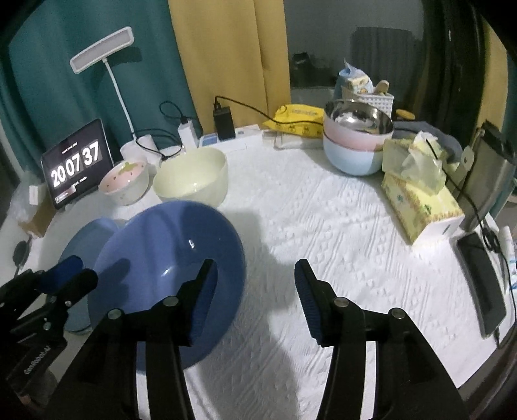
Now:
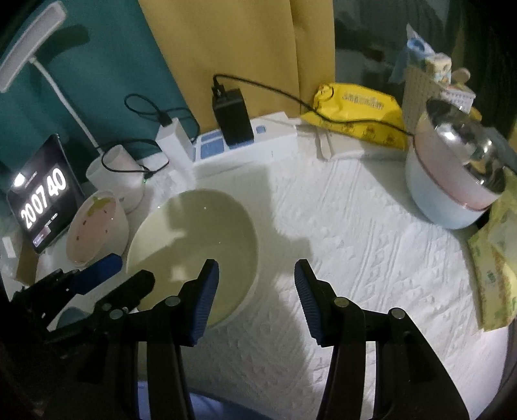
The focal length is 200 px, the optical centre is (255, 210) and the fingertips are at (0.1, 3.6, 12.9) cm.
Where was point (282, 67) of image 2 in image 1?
[256, 93]
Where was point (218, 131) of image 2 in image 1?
[214, 133]
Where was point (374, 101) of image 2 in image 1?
[310, 112]
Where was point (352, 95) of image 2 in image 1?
[296, 110]
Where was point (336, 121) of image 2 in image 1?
[284, 123]
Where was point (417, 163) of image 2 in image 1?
[324, 136]
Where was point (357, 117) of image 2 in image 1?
[297, 120]
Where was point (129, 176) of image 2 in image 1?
[152, 155]
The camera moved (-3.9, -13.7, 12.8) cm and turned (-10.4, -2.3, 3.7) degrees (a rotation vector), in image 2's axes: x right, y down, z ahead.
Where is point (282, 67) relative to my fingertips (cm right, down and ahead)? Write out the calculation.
In image 1: (256, 93)
Lens distortion: too large to triangulate
Estimated depth ≈ 21.3 cm
Right of the camera ≈ 3.5 cm
Down from the camera ≈ -19.1 cm
Offset = (right, down, depth) - fingertips = (3.5, -19.1, 21.3) - (0.1, 3.6, 12.9) = (3.4, -22.7, 8.4) cm
Between the fingers? no
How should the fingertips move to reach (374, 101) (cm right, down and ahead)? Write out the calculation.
In image 1: (310, 112)
Lens distortion: too large to triangulate
Estimated depth ≈ 19.9 cm
Right of the camera ≈ 15.5 cm
Down from the camera ≈ -14.4 cm
Offset = (right, down, depth) - fingertips = (15.5, -14.4, 19.9) - (0.1, 3.6, 12.9) = (15.4, -18.0, 7.0) cm
Between the fingers? no
